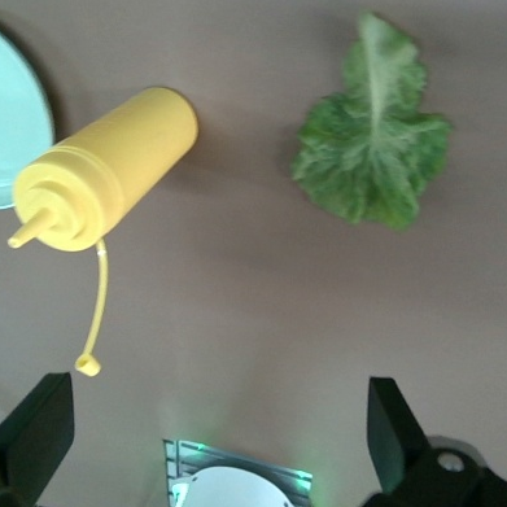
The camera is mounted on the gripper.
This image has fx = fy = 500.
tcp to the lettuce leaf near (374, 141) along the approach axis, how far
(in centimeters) 23.2 centimeters
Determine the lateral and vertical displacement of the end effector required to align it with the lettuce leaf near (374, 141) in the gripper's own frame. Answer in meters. Right: 0.102 meters / up: 0.082 meters
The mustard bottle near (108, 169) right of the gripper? No
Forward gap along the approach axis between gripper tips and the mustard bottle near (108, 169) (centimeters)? 15.4 centimeters
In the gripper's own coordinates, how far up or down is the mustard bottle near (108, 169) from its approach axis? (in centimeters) Up: 6.4 centimeters
